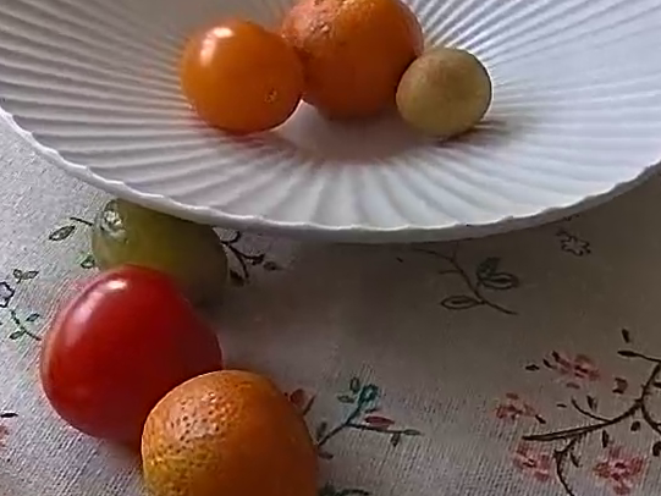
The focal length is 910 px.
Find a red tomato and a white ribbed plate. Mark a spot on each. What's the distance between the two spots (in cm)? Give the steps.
Red tomato: pixel (124, 339), depth ≈ 18.1 cm
White ribbed plate: pixel (599, 62), depth ≈ 25.5 cm
Offset across the image ≈ 14.8 cm
Depth offset = 25.5 − 18.1 = 7.4 cm
Distance = √(offset across the image² + depth offset²) = √(14.8² + 7.4²) = 16.5 cm
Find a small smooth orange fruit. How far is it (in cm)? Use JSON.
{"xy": [226, 448], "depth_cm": 16.0}
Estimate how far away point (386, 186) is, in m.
0.223
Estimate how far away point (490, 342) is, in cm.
21.4
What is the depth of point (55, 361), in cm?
18.6
